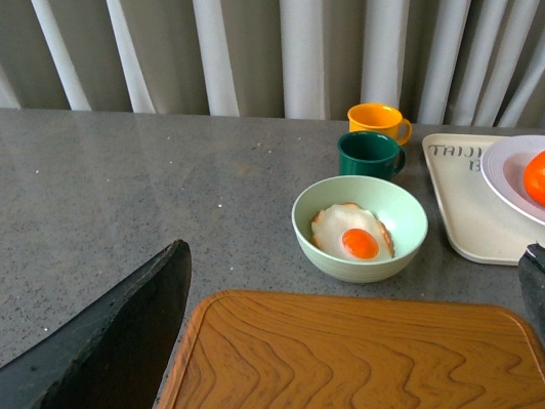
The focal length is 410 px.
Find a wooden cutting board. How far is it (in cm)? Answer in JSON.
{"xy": [257, 350], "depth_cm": 32.3}
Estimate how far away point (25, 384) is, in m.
0.058
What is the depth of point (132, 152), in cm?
60.7
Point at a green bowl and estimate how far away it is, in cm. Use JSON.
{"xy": [393, 206], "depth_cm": 44.2}
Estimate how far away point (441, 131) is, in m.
0.676
